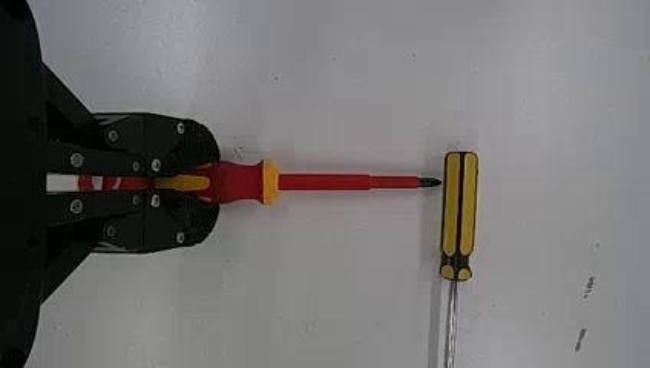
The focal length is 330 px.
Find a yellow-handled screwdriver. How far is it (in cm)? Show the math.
Pixel: (462, 161)
Endpoints: (442, 259), (468, 260)
Size in the image = √((468 - 442)² + (260 - 259)²) = 26 px
Actual size ≈ 1.4 cm
Depth = focal length × actual size / size in the image = 330 × 1.4 / 26 = 17.8 cm
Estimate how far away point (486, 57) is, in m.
0.208
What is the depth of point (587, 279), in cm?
21.5
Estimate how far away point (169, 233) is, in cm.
15.0
